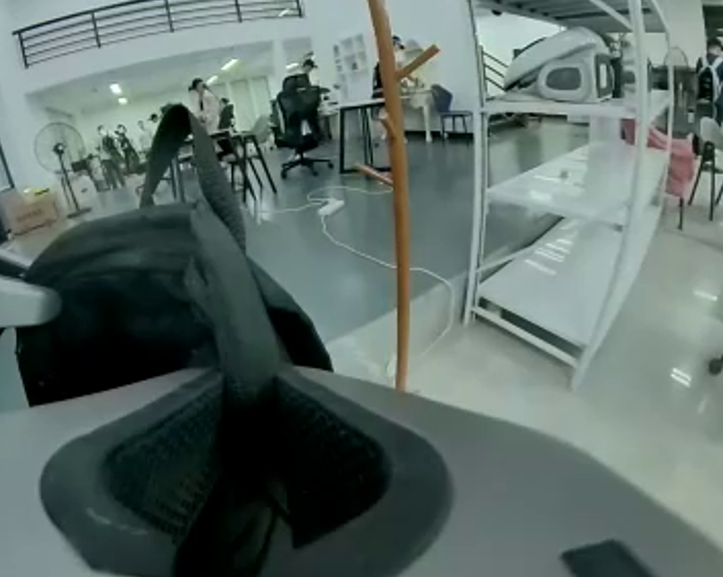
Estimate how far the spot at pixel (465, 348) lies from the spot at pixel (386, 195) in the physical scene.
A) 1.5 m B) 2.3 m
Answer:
A
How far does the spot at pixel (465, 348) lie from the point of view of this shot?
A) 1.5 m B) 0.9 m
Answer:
A
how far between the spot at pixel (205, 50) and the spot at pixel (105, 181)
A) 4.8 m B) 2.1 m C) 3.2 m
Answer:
C
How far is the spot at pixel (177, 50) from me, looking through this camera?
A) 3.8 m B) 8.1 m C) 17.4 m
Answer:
A
